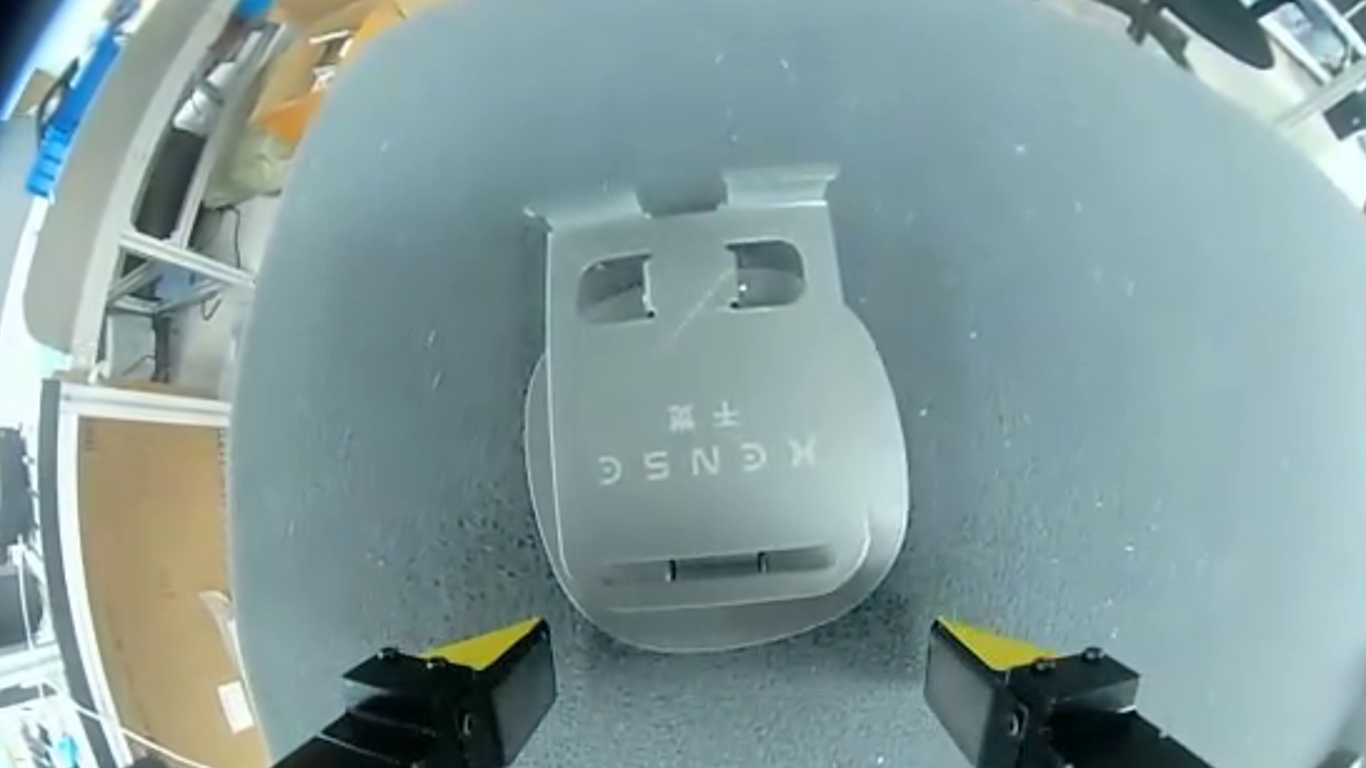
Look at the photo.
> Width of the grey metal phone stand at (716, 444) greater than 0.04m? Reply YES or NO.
YES
